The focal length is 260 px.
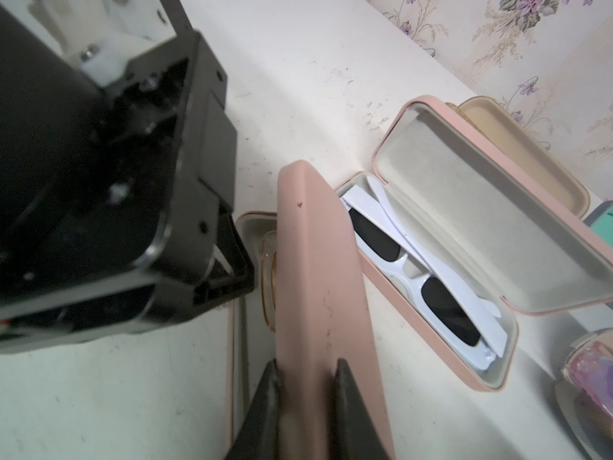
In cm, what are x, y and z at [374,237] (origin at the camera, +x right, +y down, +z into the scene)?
(5.1, 0.6, 19.3)

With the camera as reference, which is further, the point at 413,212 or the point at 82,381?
the point at 413,212

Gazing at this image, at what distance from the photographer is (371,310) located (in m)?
0.174

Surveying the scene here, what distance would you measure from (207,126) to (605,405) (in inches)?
10.19

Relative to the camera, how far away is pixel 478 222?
20.1 cm

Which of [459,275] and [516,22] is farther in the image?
[516,22]

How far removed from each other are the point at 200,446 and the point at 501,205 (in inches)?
8.69

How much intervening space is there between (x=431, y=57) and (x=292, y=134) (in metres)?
0.346

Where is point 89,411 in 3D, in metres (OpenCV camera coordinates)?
(-0.086, 0.067, 0.100)

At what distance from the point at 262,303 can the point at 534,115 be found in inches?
21.04

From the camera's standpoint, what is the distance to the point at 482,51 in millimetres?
431

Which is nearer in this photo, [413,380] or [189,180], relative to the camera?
[189,180]

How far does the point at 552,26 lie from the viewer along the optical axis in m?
0.373

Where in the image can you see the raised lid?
(317, 259)

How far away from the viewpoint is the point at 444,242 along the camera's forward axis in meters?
0.208

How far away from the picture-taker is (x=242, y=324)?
0.133 metres

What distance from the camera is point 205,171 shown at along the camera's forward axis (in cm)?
6.6

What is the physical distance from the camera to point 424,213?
0.714ft
